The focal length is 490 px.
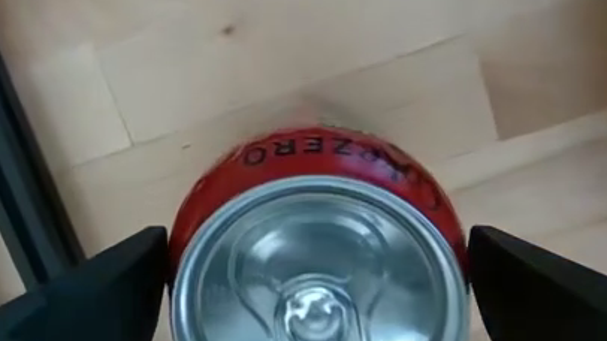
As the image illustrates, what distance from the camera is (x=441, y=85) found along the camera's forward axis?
0.657 ft

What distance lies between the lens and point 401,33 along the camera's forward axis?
7.69 inches

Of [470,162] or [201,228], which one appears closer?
[201,228]

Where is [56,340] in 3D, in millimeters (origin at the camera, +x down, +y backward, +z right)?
(22, -61, -32)

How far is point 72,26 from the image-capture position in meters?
0.195

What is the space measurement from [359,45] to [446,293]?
123mm

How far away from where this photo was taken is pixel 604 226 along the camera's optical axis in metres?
0.214

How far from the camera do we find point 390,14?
0.635 ft

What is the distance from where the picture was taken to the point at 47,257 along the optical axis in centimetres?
20.2

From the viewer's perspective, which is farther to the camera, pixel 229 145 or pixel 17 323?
pixel 229 145

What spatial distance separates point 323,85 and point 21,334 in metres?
0.159

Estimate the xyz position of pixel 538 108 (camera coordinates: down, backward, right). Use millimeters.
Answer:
(-25, -202, 95)

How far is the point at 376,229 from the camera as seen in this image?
0.317ft

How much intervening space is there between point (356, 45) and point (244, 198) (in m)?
0.122

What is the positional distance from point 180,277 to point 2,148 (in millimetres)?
142

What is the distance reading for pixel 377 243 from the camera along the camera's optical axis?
0.097 m

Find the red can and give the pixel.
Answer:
(311, 280)

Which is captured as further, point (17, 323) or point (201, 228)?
point (201, 228)
